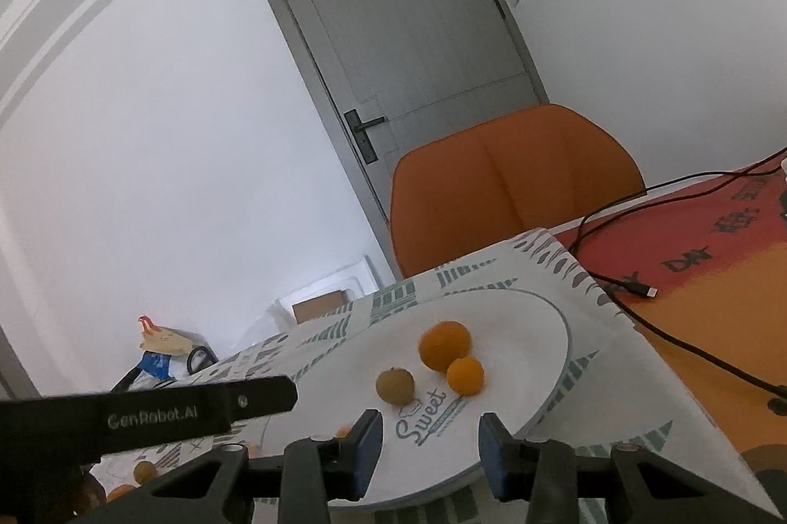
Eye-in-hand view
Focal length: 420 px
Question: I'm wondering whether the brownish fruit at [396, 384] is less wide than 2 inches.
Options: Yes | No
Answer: Yes

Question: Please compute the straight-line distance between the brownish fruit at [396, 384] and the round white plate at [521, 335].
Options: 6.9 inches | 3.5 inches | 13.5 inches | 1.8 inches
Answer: 3.5 inches

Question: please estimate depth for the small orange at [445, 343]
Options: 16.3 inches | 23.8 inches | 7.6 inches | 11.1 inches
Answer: 11.1 inches

